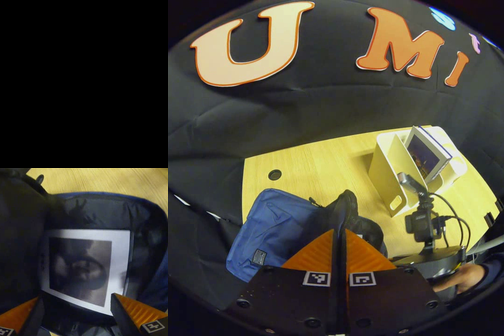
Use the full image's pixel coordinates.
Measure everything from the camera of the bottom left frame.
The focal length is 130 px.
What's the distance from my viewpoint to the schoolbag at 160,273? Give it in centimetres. Its depth is about 18 centimetres.
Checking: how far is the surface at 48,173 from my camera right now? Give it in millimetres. 374 millimetres.
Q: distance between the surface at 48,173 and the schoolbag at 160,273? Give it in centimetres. Straight line: 46 centimetres.
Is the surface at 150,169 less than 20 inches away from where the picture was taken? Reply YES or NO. YES
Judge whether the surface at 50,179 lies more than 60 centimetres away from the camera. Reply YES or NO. NO
